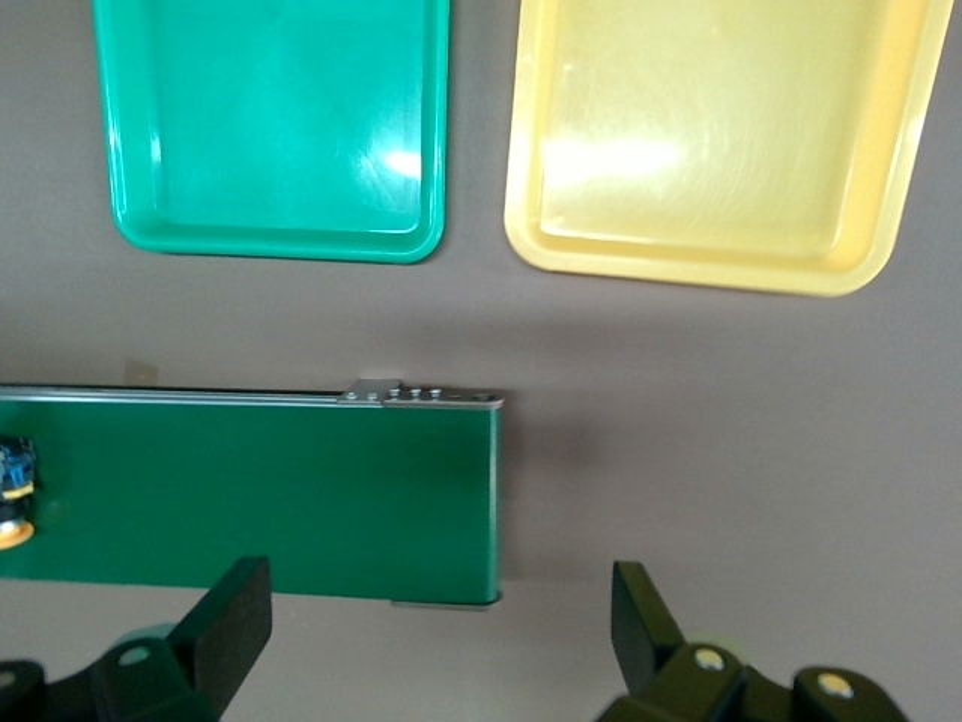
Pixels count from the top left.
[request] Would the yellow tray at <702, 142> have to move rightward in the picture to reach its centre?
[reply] No.
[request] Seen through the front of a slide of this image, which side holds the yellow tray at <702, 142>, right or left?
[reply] Right.
